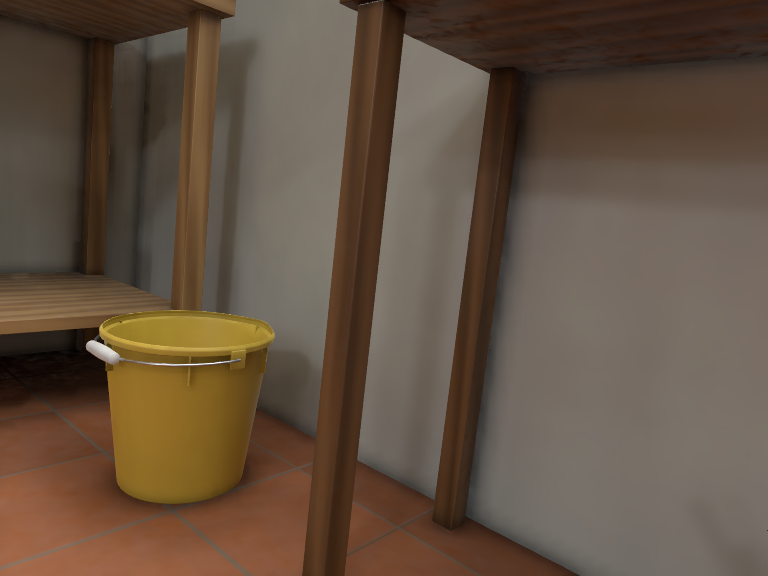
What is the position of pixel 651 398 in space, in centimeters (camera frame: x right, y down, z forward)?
(35.8, 14.8, 77.3)

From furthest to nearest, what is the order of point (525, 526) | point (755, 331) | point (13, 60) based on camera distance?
1. point (13, 60)
2. point (525, 526)
3. point (755, 331)

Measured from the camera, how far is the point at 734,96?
0.699m

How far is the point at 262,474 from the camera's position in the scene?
1.045 metres

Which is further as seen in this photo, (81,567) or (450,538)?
(450,538)

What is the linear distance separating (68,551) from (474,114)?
87.1 centimetres

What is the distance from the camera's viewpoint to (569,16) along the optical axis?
2.008 ft

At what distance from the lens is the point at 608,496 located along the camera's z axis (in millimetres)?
815

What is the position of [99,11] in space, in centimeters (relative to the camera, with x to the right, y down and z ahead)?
(-63.2, -61.5, 128.5)

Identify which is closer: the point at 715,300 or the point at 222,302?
the point at 715,300

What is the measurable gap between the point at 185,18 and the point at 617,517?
1271 mm

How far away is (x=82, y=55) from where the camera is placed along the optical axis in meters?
1.552

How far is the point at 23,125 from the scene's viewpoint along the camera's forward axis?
1.479 m

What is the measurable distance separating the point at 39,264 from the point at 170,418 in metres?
0.954

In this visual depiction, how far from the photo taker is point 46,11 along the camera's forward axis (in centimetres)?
133.2

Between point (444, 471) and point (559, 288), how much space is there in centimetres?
34.5

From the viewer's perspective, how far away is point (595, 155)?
81.4cm

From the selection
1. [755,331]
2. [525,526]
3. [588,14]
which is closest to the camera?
[588,14]

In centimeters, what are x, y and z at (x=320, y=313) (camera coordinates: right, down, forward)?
(-13.3, 5.3, 120.8)

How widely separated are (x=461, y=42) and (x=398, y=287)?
454mm

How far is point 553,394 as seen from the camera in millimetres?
866

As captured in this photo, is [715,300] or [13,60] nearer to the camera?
[715,300]

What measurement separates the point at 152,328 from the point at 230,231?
1.367ft
